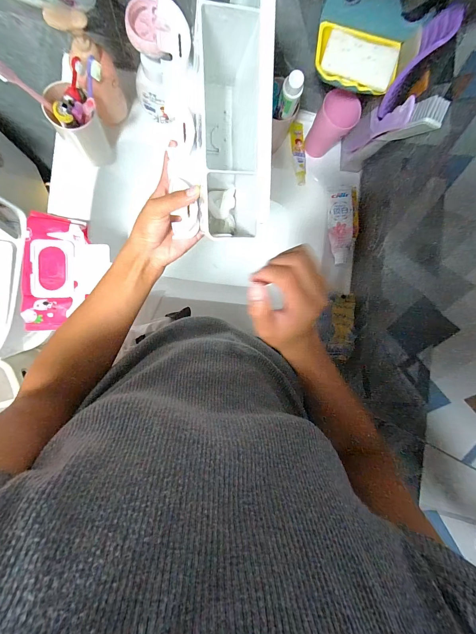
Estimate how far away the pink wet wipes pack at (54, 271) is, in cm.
46.5
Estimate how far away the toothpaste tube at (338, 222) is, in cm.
58.1
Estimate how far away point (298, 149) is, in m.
0.564
